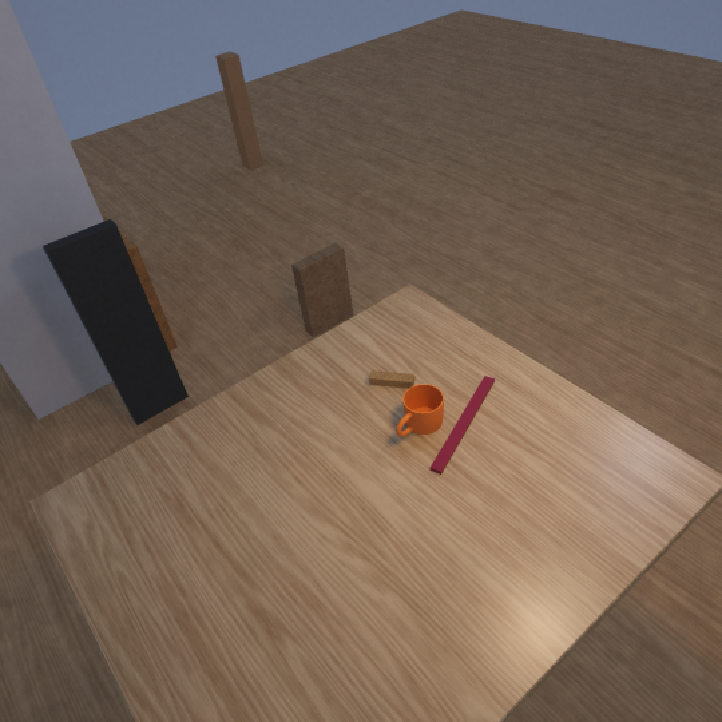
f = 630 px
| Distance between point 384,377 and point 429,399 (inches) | 4.5 |
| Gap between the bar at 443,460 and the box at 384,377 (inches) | 4.7 |
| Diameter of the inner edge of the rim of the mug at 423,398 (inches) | 2.8 |
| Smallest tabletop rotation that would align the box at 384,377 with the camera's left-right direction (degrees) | 14 |
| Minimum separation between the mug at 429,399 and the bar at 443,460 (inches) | 1.0 |
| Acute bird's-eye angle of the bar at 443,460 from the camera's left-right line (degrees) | 60 |
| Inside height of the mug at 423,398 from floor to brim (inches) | 2.3 |
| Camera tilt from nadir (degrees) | 48 |
